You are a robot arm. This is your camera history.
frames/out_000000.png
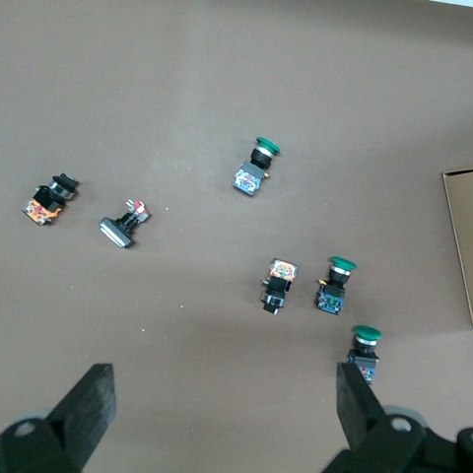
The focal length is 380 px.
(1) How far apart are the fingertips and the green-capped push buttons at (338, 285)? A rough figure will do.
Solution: 41 cm
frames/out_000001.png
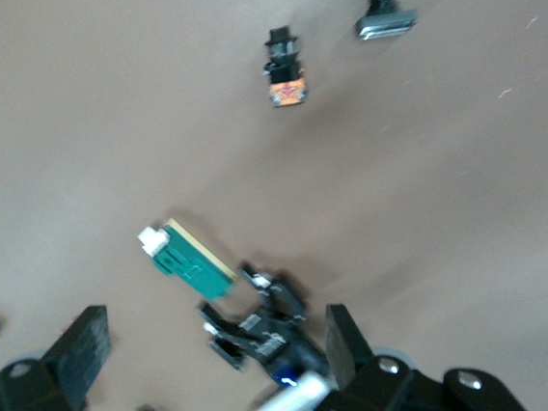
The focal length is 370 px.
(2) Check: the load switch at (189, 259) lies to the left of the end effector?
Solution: Yep
